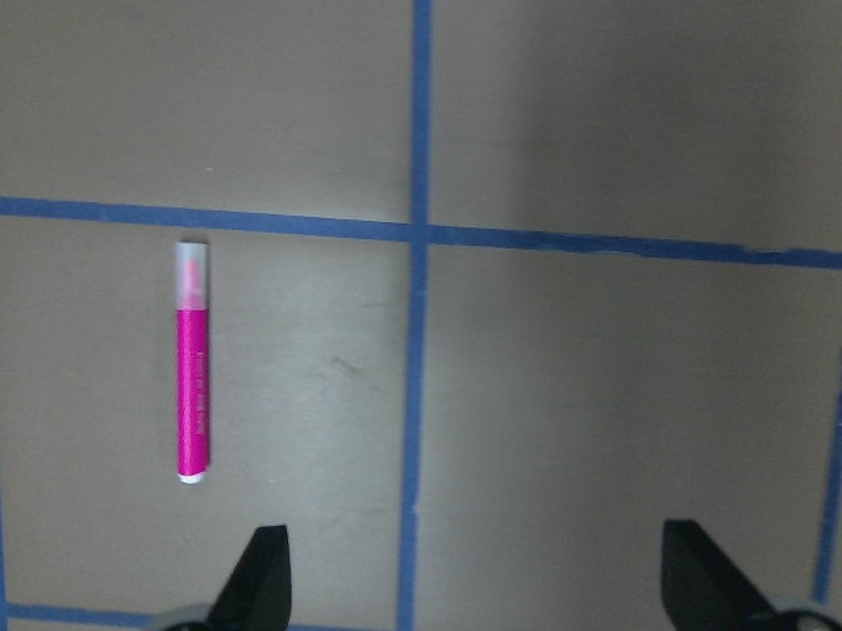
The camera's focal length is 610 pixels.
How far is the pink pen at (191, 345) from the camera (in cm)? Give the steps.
True span ≈ 13.6 cm
Edge pixels: (191, 243), (193, 483)
Span in pixels = √((193 - 191)² + (483 - 243)²) = 240 px
Depth = focal length × true span / span in pixels = 610 × 13.6 / 240 = 34.6 cm
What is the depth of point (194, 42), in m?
0.32
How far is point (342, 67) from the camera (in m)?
0.32
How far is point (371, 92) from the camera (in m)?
0.32
